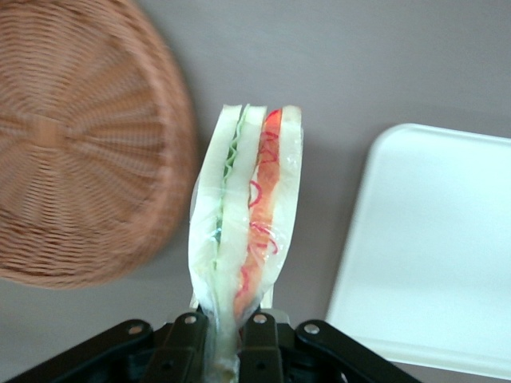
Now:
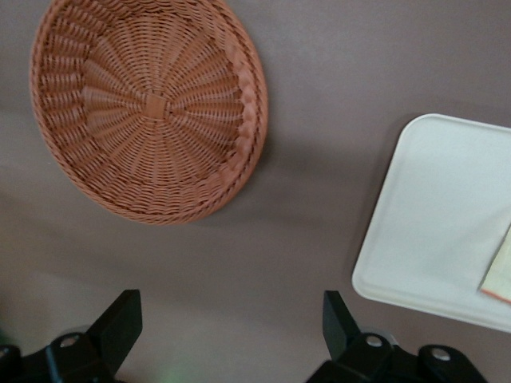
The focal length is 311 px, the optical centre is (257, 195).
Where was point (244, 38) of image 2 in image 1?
[150, 35]
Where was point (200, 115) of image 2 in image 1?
[109, 140]
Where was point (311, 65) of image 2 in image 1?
[250, 68]
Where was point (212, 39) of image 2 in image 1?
[115, 38]
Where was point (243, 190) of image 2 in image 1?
[179, 231]
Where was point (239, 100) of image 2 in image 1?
[157, 119]
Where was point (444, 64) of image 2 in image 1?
[417, 59]
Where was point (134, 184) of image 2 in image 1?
[33, 234]
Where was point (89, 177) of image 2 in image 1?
out of view
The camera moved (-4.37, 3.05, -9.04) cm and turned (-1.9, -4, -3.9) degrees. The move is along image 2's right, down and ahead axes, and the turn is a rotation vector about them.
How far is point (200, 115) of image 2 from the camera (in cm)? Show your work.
Same point in image 1: (109, 140)
Lens distortion: small
Corrected for the turn = (109, 140) rotated by (1.9, 4, 3.9) degrees = (138, 122)
Parallax in x = 138 - 200 = -62 px
Pixels from centre = 138 - 257 = -119 px
Depth = (focal length * move right - pixels from centre * move ahead) / parallax = (311 * (-4.37) - (-119) * (-9.04)) / (-62) = (-1359.07 - 1075.76) / (-62) = -2434.83 / (-62) = 39.3 cm
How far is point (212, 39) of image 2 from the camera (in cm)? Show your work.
Same point in image 1: (115, 38)
Lens distortion: small
Corrected for the turn = (115, 38) rotated by (1.9, 4, 3.9) degrees = (149, 21)
Parallax in x = 149 - 212 = -63 px
Pixels from centre = 149 - 257 = -108 px
Depth = (focal length * move right - pixels from centre * move ahead) / parallax = (311 * (-4.37) - (-108) * (-9.04)) / (-63) = (-1359.07 - 976.32) / (-63) = -2335.39 / (-63) = 37.1 cm
